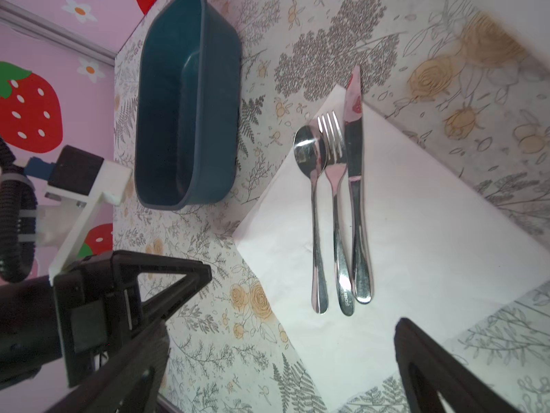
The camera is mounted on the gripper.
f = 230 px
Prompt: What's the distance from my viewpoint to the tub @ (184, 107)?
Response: 37.5 cm

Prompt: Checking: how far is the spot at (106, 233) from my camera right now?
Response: 64.0 cm

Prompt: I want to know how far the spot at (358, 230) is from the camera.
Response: 19.4 cm

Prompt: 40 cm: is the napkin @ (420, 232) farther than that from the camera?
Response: no

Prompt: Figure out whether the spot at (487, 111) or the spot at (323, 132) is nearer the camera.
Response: the spot at (487, 111)

